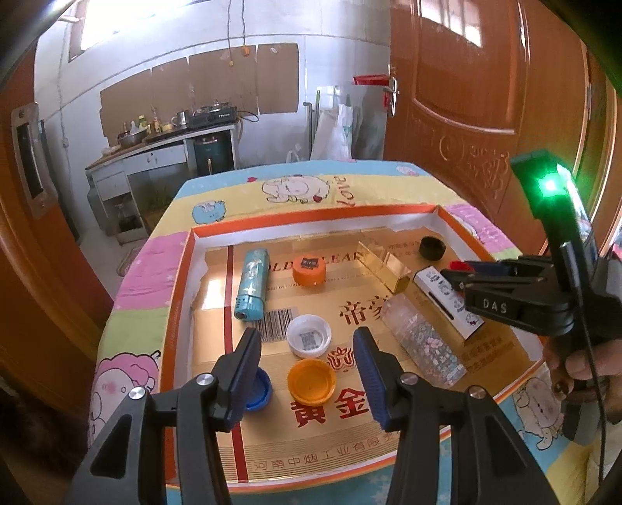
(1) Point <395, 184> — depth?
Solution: 397 mm.
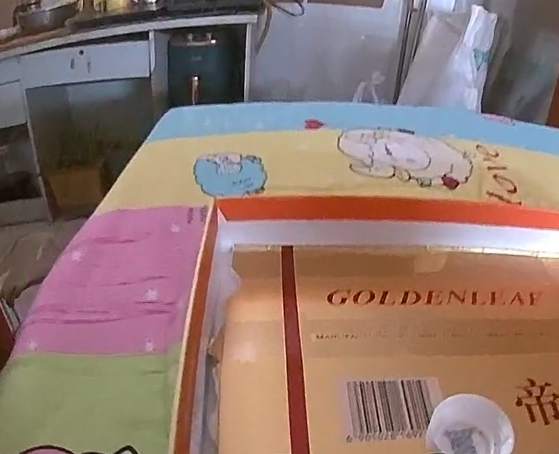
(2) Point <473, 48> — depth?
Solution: 1295 mm.
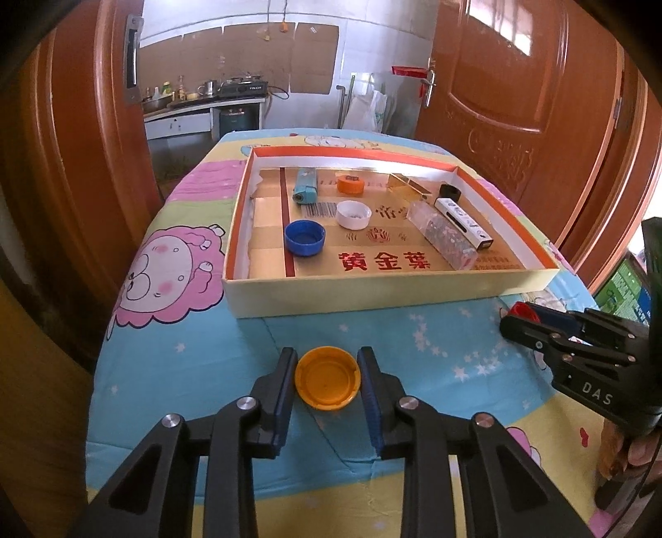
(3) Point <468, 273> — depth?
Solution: 151 mm.
